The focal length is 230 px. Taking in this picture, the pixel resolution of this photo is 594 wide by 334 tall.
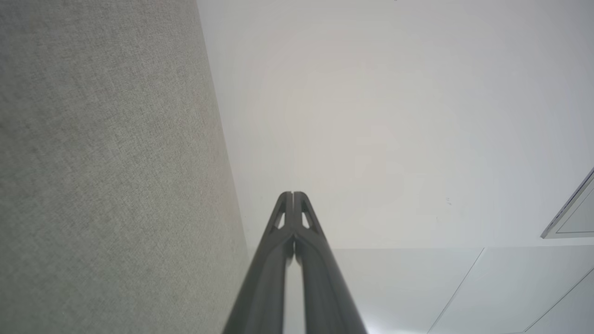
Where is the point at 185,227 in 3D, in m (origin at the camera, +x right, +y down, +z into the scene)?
(-0.108, 0.065, 0.219)

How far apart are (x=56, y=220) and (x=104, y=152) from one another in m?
0.045

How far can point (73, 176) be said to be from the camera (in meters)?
0.119

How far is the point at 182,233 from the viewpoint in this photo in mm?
215

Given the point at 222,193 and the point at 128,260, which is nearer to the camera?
the point at 128,260

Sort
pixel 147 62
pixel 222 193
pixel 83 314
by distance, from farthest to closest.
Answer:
1. pixel 222 193
2. pixel 147 62
3. pixel 83 314

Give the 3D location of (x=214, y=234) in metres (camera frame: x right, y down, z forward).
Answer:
(-0.101, 0.091, 0.281)

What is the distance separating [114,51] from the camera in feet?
0.470

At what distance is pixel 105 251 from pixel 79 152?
6.3cm

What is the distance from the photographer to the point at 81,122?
0.124 meters

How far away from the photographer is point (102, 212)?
13.6 cm

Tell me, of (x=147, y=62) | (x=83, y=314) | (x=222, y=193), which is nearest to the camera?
(x=83, y=314)

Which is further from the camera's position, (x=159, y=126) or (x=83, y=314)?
(x=159, y=126)

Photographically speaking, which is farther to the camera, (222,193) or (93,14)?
(222,193)

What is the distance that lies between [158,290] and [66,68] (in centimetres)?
17.1

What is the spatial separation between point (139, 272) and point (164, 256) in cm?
2.6

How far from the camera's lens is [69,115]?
11.7cm

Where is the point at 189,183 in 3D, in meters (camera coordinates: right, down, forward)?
(-0.107, 0.023, 0.227)

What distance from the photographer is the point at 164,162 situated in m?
0.190

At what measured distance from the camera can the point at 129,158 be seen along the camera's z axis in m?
0.155

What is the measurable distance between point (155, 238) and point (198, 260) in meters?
0.078

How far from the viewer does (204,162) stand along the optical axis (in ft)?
0.848

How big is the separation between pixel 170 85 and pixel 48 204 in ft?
0.421
